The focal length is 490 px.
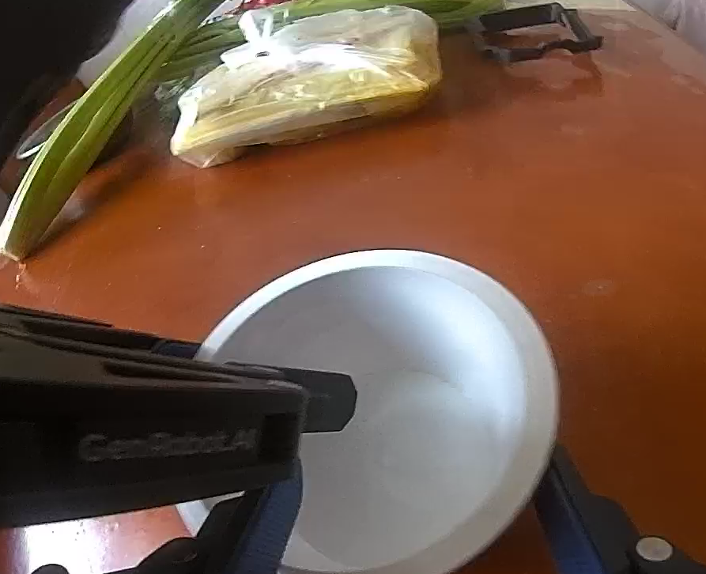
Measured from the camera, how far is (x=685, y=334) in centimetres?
16.5

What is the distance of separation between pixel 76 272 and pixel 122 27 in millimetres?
1046

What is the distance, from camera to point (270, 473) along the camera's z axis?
0.274ft

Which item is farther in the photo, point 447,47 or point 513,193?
point 447,47

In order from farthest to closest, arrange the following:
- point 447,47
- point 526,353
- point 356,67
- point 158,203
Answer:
point 447,47 → point 158,203 → point 356,67 → point 526,353

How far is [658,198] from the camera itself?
226 mm

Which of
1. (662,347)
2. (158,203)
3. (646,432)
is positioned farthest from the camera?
(158,203)

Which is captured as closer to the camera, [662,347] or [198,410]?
[198,410]

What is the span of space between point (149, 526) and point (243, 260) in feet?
0.51

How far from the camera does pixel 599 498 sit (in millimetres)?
83

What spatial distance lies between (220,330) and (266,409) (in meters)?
0.08

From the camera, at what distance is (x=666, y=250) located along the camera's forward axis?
0.652 ft

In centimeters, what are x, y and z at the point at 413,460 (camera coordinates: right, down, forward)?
(1.9, 5.6, 14.9)

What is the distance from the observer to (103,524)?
0.18 m

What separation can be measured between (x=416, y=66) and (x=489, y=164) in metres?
0.10

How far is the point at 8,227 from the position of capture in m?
0.38

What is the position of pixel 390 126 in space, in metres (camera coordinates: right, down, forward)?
(0.025, -0.120, 0.350)

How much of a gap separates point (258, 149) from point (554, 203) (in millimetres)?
245

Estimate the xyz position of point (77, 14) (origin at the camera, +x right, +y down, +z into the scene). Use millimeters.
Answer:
(-45, -43, 59)

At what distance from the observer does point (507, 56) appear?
0.38 meters

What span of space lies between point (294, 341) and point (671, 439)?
13.8cm

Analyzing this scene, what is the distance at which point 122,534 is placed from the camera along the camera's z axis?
0.17 meters
